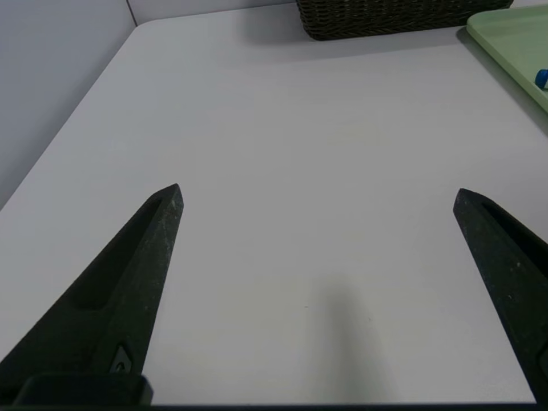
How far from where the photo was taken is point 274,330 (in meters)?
0.187

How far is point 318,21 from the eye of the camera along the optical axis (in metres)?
0.416

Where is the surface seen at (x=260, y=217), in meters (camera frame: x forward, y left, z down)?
(0.246, 0.009, 0.008)

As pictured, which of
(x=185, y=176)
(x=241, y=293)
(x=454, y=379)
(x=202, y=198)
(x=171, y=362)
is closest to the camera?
(x=454, y=379)

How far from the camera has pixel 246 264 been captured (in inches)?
8.65

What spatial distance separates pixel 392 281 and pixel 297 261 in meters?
0.055

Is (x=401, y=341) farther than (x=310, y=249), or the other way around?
(x=310, y=249)

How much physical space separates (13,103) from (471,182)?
1.233 ft

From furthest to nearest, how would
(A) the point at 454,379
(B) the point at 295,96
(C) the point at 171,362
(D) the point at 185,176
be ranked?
(B) the point at 295,96, (D) the point at 185,176, (C) the point at 171,362, (A) the point at 454,379

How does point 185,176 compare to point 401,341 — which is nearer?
point 401,341

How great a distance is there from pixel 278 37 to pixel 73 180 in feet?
0.984

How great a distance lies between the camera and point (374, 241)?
0.218m

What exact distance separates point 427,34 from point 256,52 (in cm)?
20.0

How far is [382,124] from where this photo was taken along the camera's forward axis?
30.1 centimetres

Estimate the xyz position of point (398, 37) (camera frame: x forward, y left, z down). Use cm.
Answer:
(42.0, -14.5, -19.5)

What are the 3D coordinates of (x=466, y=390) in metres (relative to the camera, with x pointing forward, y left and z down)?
(0.154, -0.084, 0.081)

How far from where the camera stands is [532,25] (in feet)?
1.277

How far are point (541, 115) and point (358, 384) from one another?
259 mm

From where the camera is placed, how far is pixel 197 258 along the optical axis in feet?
0.749

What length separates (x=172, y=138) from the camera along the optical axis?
328 millimetres

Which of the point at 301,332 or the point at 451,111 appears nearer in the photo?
the point at 301,332

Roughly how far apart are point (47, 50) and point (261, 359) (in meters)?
0.374

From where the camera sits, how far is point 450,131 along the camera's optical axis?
0.926 ft
